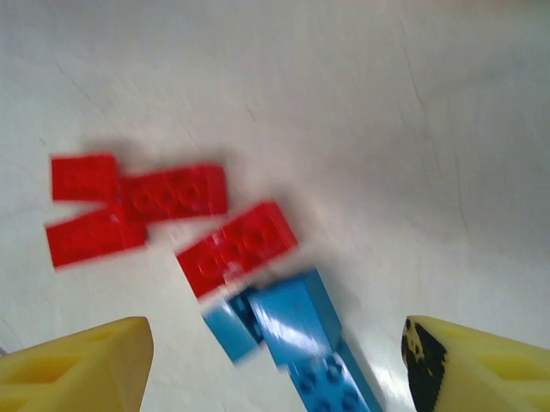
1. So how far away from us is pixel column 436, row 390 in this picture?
around 75 millimeters
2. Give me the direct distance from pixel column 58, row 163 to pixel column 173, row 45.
around 109 millimeters
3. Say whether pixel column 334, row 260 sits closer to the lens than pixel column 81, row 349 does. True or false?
false
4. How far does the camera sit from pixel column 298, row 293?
around 164 millimeters
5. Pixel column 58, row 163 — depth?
around 222 millimeters
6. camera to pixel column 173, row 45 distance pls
around 218 millimeters
